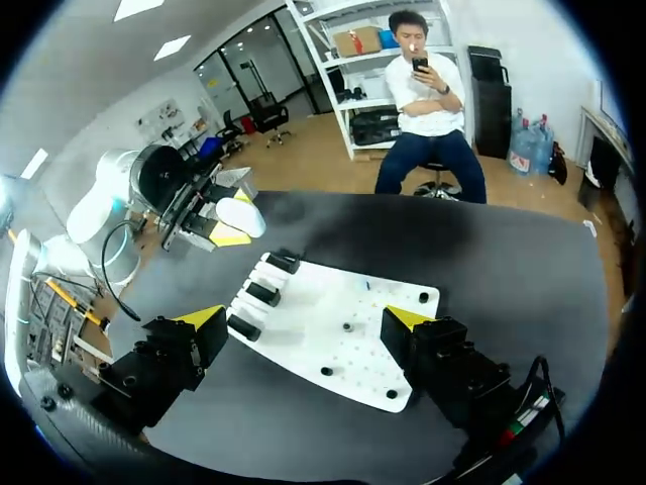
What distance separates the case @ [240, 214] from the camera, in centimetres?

approx. 20.2 centimetres

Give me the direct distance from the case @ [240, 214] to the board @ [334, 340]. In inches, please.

approx. 7.2 inches

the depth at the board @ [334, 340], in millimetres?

approx. 241 millimetres

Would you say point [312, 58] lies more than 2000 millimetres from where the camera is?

yes

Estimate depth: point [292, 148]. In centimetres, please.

approx. 283.0 centimetres

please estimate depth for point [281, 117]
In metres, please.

approx. 2.887 metres

